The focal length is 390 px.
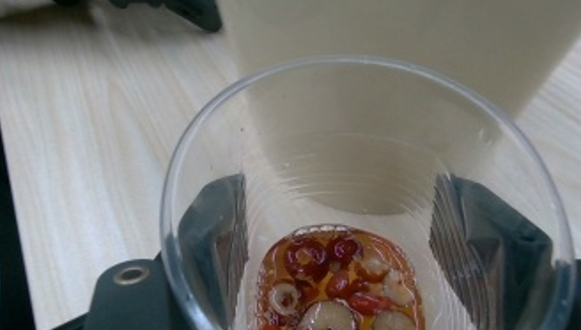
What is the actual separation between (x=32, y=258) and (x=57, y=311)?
33mm

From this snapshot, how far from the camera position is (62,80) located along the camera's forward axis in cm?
26.2

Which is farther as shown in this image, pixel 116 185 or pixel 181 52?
pixel 181 52

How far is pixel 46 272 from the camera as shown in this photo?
17.9 cm

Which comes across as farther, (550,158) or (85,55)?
(85,55)

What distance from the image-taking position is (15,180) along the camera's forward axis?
0.700 feet

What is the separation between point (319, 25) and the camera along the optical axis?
0.104m

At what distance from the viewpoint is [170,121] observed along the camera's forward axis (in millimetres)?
234

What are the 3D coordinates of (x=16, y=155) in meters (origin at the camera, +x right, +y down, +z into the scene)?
(-0.155, -0.005, 0.224)

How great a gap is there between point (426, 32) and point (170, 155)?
0.504 feet

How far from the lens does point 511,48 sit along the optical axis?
115mm

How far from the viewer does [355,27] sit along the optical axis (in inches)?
3.93

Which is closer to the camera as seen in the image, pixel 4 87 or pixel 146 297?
pixel 146 297

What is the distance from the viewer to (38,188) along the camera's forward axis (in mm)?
209

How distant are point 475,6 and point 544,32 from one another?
0.078ft

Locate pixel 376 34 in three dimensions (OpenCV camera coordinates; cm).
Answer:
(2.2, -3.4, 10.0)

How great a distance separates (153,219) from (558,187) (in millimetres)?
206

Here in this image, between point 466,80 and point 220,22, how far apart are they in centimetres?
20.6

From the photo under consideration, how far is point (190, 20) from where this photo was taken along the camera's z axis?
271 millimetres

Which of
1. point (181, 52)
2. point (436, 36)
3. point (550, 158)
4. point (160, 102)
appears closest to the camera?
point (436, 36)

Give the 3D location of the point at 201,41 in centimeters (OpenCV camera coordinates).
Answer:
(-6.3, -8.8, 28.0)

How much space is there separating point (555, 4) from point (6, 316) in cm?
27.8

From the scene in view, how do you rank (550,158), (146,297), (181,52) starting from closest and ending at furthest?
1. (146,297)
2. (550,158)
3. (181,52)
